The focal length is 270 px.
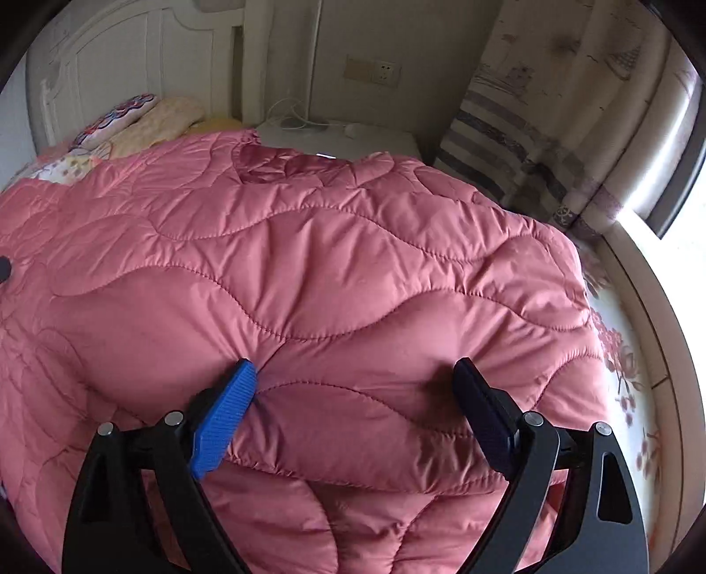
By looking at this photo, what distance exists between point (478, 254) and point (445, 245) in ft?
0.072

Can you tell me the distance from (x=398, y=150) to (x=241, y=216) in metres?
0.700

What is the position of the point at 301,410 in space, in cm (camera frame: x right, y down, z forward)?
(-2.1, 4.6, 9.5)

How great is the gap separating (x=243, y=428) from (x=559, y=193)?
0.521 meters

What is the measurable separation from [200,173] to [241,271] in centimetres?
15.1

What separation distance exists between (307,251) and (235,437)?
0.090m

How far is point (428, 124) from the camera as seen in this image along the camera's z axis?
2.637 feet

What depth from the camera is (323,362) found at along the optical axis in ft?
0.343

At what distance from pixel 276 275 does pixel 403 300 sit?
5.9 cm

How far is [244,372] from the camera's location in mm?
92

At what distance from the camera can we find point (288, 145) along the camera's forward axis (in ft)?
2.104

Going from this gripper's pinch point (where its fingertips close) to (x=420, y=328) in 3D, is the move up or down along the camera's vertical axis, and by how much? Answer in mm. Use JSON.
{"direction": "up", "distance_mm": 20}

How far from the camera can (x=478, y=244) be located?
0.150 metres

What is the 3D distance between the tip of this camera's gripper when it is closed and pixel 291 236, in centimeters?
7.2

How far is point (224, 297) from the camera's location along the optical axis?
4.45 inches

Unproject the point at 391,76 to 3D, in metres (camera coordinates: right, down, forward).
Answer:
(0.119, -0.707, 0.687)

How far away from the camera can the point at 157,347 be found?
3.75 inches

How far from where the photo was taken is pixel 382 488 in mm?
81

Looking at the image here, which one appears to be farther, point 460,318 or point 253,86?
point 253,86

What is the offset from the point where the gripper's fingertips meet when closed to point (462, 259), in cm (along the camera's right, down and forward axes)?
(5.7, -5.3, 1.1)

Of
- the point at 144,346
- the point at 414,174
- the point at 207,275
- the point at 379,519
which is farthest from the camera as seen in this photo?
the point at 414,174

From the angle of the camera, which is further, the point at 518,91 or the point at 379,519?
the point at 518,91

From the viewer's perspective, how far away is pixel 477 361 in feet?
0.366

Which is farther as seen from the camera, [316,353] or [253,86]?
[253,86]

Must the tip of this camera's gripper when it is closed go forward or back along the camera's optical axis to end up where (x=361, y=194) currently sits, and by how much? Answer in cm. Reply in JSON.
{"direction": "forward", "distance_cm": 3.4}

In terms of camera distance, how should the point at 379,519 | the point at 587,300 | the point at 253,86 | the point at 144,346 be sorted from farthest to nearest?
the point at 253,86 > the point at 587,300 > the point at 144,346 > the point at 379,519

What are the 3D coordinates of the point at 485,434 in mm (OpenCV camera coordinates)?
(44, 49, 76)
